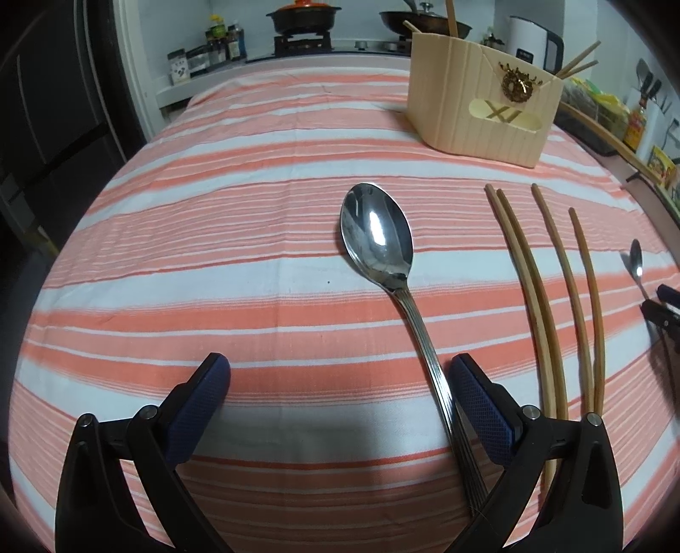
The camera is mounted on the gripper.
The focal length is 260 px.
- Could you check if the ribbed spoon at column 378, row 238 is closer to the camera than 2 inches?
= no
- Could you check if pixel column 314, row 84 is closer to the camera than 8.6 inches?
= no
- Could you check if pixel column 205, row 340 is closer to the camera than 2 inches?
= no
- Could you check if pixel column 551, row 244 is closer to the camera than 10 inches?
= yes
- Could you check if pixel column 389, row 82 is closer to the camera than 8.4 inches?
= no
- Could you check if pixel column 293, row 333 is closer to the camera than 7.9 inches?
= yes
